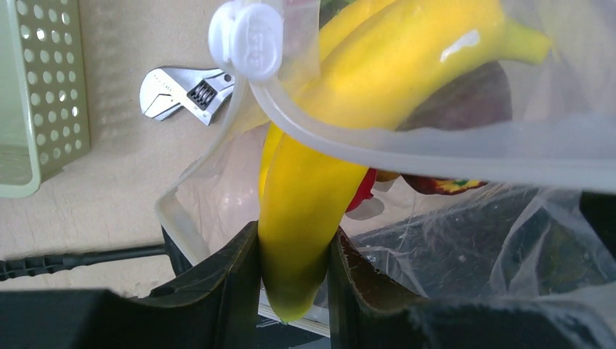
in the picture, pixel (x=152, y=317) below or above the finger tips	below
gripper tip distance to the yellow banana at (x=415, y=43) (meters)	0.093
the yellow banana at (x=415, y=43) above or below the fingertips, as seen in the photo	above
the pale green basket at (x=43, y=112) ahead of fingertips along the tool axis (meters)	0.109
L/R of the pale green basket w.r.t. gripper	left
